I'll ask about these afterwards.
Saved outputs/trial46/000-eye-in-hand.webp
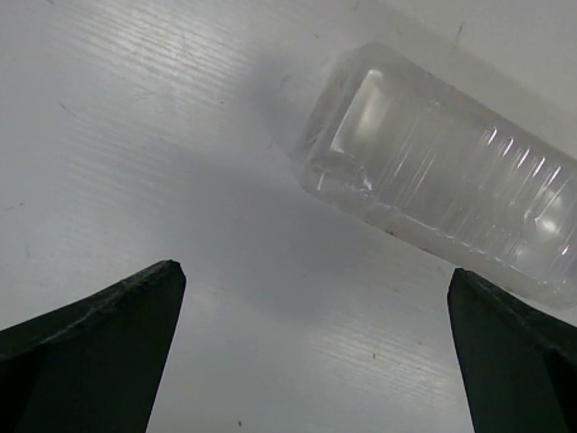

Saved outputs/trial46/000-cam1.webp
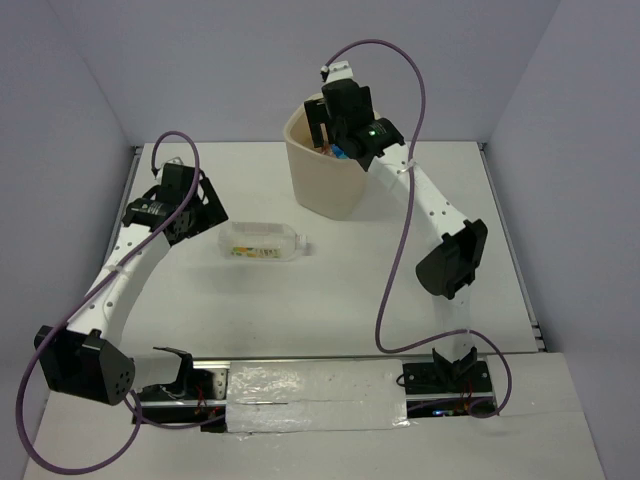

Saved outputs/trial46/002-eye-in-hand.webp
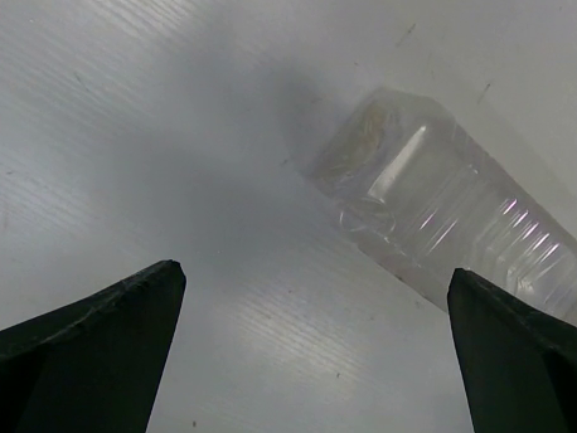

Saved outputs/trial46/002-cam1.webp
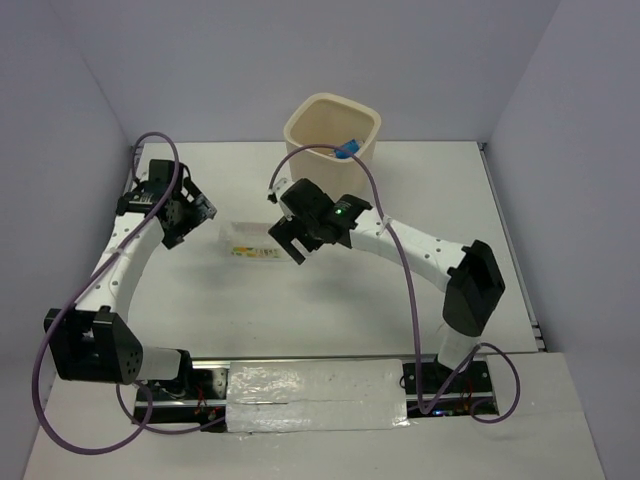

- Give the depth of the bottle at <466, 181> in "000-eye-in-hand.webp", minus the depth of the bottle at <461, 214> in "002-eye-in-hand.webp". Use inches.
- 2.8 in.
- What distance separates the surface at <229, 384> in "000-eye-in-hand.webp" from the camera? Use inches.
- About 13.4 in.
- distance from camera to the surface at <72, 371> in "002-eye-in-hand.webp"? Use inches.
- About 3.6 in.
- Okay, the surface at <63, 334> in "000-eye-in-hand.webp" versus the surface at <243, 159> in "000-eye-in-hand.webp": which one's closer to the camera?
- The surface at <63, 334> in "000-eye-in-hand.webp".
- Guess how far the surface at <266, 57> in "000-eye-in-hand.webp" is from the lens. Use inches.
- About 11.4 in.
